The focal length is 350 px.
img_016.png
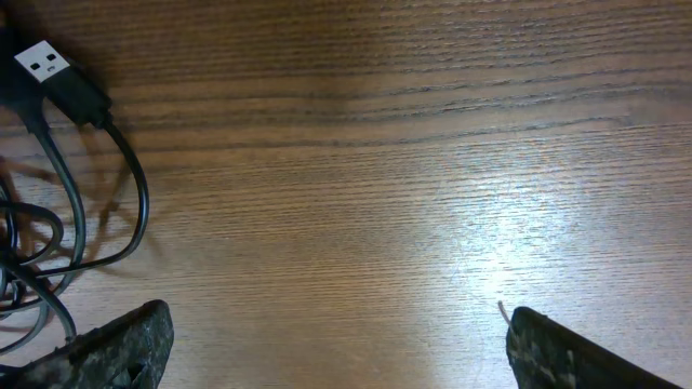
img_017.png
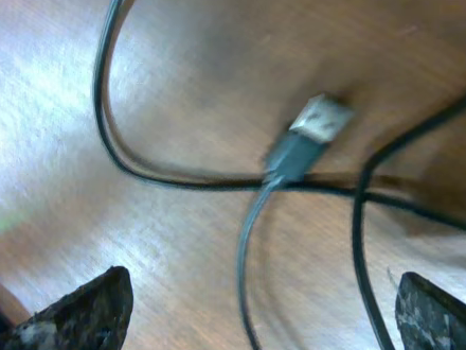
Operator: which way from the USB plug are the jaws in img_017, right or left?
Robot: Left.
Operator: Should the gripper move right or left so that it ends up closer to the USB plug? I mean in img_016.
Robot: Left.
